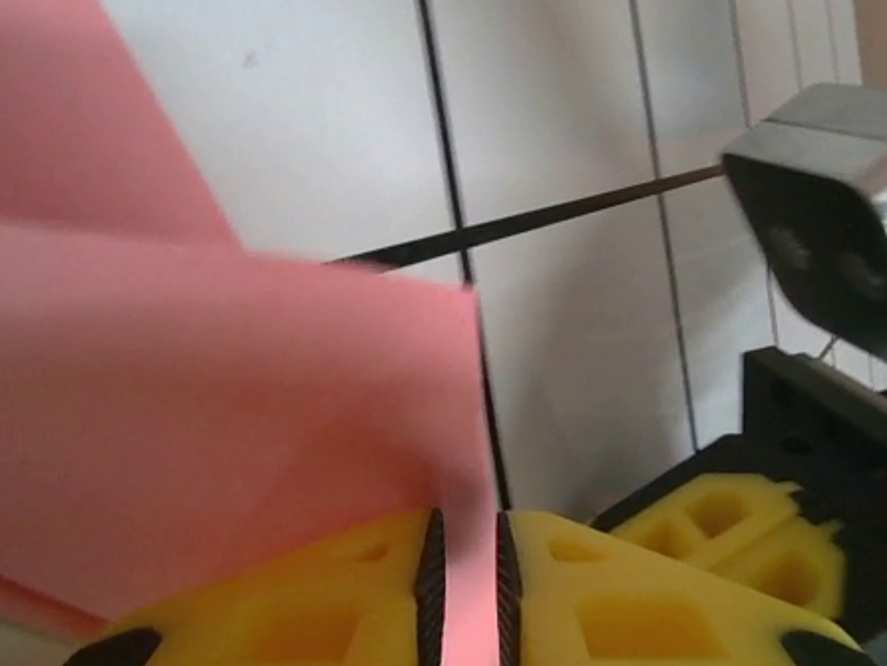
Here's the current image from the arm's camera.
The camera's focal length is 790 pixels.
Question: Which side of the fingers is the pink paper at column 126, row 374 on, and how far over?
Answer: Left: 1.5 inches

